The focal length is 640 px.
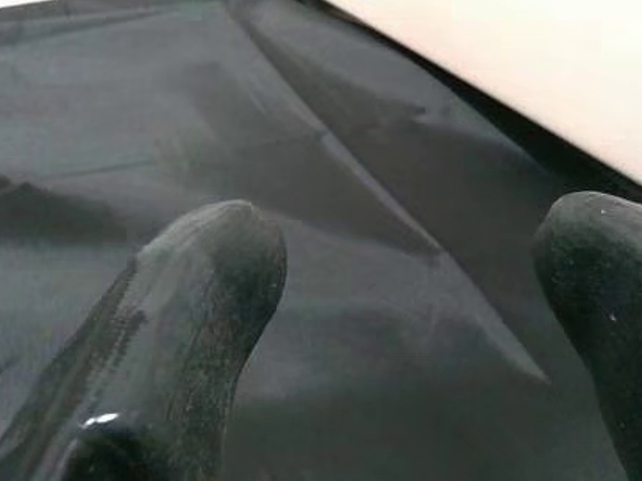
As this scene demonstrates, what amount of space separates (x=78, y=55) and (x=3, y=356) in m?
0.268

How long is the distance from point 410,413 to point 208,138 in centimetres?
18.2

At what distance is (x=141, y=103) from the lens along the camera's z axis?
1.116 feet

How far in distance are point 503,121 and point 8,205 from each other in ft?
0.735

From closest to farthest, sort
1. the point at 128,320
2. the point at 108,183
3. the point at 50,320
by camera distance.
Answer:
the point at 128,320 → the point at 50,320 → the point at 108,183

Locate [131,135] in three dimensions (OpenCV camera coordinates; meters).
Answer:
(-0.091, -0.051, 0.308)

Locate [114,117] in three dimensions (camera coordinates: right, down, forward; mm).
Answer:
(-105, -63, 326)

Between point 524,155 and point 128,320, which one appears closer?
point 128,320

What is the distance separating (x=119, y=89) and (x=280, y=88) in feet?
0.298

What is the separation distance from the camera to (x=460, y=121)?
306 mm

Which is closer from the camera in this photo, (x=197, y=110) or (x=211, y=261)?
(x=211, y=261)

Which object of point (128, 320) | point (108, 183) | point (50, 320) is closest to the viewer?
point (128, 320)

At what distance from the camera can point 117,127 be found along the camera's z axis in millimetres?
317

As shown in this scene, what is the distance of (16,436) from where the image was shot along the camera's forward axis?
2.37 inches

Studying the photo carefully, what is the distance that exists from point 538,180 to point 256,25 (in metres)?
0.258

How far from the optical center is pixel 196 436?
0.228 feet

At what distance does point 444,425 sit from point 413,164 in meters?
0.136

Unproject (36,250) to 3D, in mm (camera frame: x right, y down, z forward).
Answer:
(-101, 3, 233)

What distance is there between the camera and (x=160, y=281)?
0.232 ft

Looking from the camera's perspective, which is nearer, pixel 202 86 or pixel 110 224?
pixel 110 224

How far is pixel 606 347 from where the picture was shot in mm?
82

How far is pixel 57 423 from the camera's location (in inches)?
2.32

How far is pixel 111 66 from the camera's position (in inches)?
15.25
